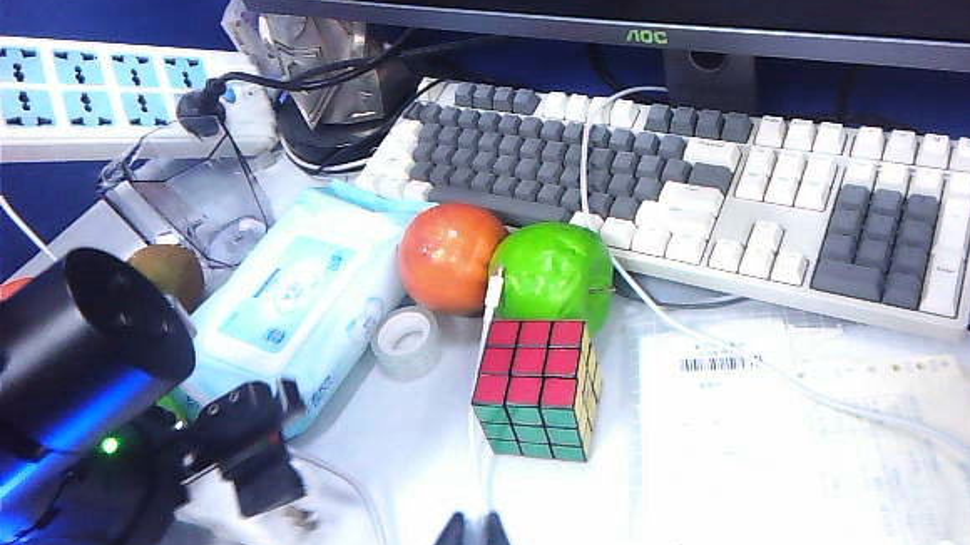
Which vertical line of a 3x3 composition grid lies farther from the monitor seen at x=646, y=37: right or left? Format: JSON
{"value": "left"}
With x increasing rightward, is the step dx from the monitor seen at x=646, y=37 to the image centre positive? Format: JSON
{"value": "no"}
